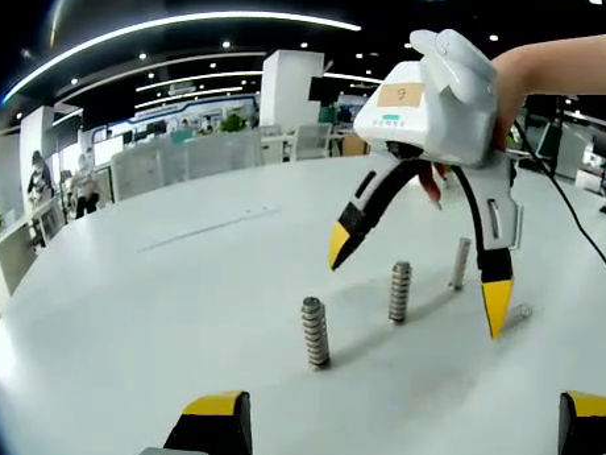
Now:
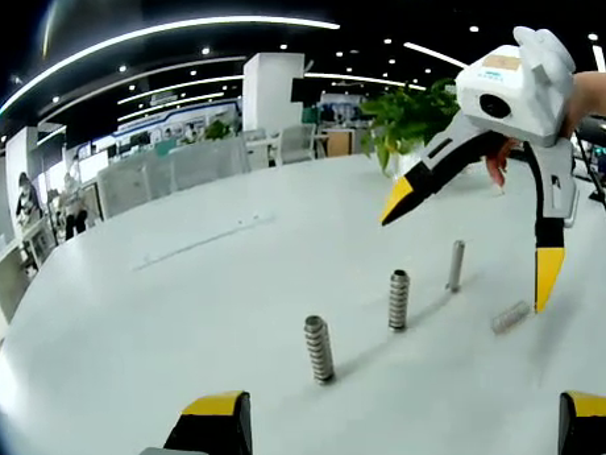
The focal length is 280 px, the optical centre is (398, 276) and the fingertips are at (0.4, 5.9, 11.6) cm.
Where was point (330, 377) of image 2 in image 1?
[325, 363]
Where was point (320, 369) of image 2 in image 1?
[316, 354]
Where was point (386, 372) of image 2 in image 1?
[384, 363]
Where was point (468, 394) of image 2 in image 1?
[464, 391]
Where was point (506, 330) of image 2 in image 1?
[507, 331]
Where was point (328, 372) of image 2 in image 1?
[324, 357]
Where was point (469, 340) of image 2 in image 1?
[469, 338]
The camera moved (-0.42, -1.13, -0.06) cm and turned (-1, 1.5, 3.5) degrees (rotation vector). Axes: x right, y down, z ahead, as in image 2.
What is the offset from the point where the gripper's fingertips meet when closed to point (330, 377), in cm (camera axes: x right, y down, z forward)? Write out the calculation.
In image 1: (325, 363)
Lens distortion: too large to triangulate
Estimated depth ≈ 19.5 cm
Right of the camera ≈ -5.1 cm
Down from the camera ≈ 7.6 cm
From the fingertips = (right, down, depth) - fingertips = (-5.1, 7.6, 19.5) - (0.4, 5.9, 11.6) = (-5.5, 1.7, 7.9) cm
If I closed now, would that point be between the fingertips? no
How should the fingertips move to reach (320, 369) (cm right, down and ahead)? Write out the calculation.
In image 1: (316, 354)
Lens distortion: too large to triangulate
Estimated depth ≈ 18.5 cm
Right of the camera ≈ -5.5 cm
Down from the camera ≈ 6.6 cm
From the fingertips = (right, down, depth) - fingertips = (-5.5, 6.6, 18.5) - (0.4, 5.9, 11.6) = (-5.9, 0.7, 6.9) cm
If I closed now, would that point be between the fingertips? no
